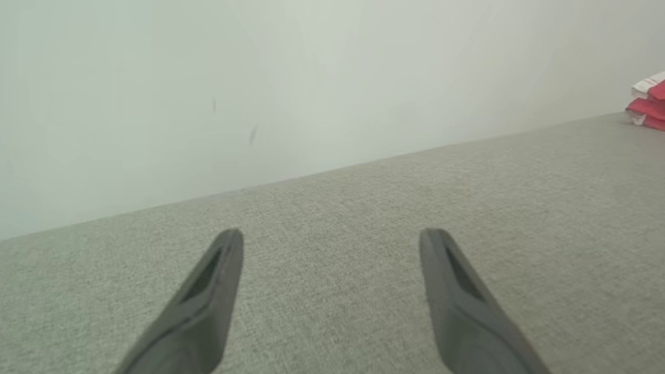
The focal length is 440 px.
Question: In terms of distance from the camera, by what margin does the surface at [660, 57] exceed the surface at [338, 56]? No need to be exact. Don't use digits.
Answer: two hundred ninety-three millimetres

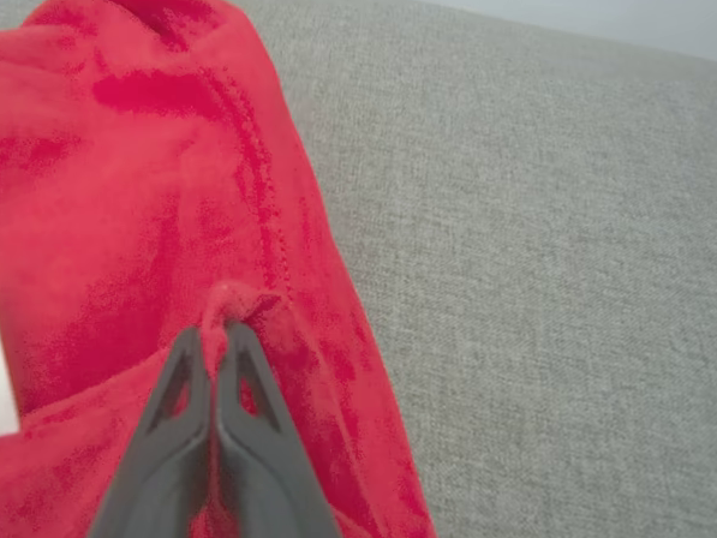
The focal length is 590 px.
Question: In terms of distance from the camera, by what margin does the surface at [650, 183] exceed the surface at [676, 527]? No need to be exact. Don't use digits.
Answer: eighty-five millimetres

